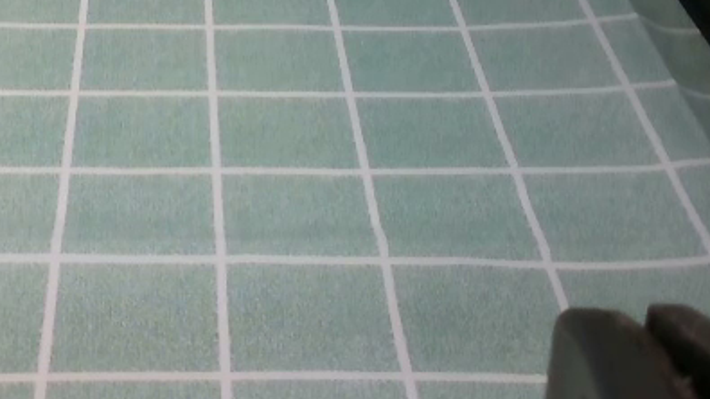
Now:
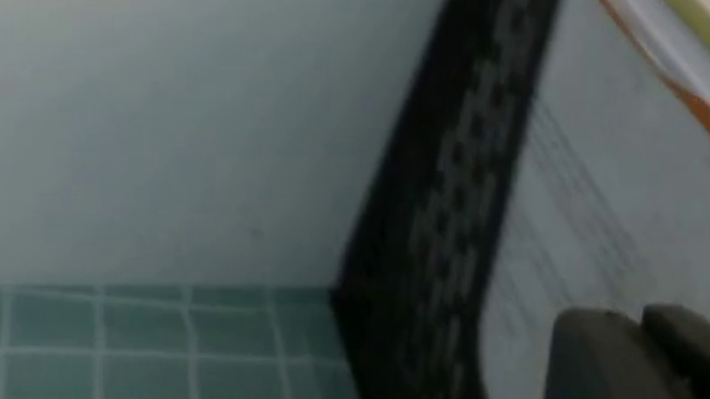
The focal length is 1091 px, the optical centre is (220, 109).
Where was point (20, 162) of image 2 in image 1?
out of view
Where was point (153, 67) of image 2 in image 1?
out of view
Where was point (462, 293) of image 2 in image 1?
out of view
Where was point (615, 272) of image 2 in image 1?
out of view
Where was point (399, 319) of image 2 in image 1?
out of view
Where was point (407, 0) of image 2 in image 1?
out of view
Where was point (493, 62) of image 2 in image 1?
out of view
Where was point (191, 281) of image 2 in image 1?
out of view
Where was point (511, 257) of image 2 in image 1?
out of view
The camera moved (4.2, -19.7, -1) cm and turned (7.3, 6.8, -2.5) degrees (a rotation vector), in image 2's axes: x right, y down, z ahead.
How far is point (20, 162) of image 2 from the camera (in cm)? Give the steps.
Same point in image 1: out of view, so can't triangulate
Estimated depth: about 54.3 cm
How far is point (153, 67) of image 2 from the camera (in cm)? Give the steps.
Same point in image 1: out of view, so can't triangulate
Estimated depth: about 51.5 cm
